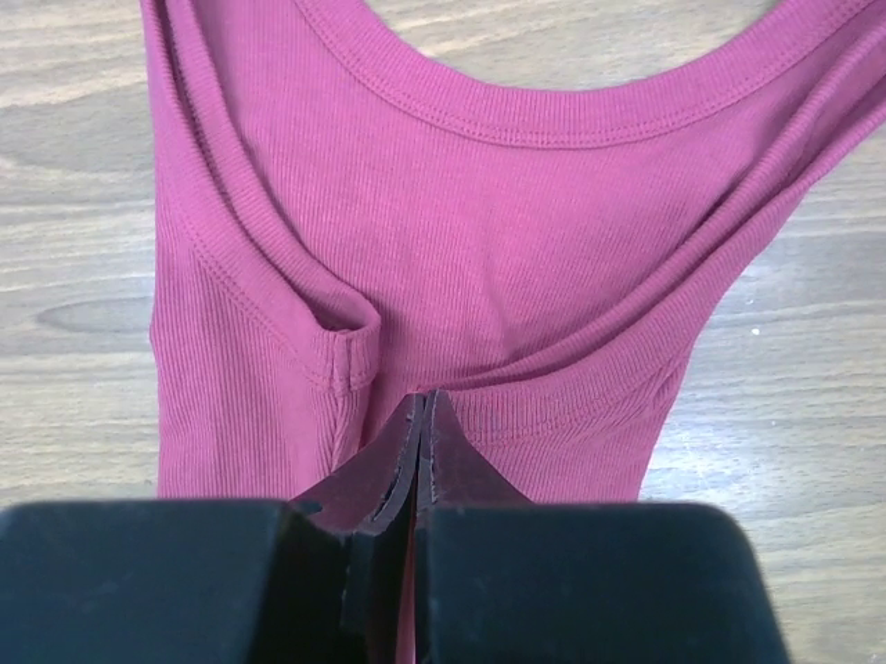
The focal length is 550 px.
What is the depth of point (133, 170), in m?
0.202
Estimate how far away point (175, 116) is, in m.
0.187
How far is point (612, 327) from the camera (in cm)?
19.0
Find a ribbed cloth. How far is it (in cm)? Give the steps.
Location: (389, 224)
Opposite edges: (157, 250), (760, 250)
Size in the image = 760 - 157 = 603 px
Real size ≈ 21.2 cm
Depth = focal length × real size / size in the image = 550 × 21.2 / 603 = 19.3 cm
